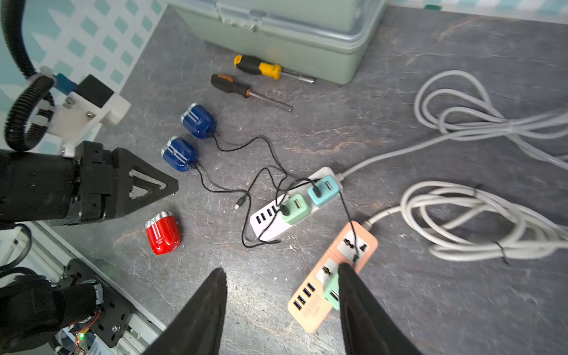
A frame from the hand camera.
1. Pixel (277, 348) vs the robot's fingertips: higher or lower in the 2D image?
Lower
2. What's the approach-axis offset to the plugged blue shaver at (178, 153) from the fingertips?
~313 mm
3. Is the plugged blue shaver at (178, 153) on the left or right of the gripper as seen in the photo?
Left
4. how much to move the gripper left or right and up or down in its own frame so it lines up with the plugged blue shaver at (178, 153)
Left 209 mm / down 61 mm
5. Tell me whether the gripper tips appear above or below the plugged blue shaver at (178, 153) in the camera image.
Below
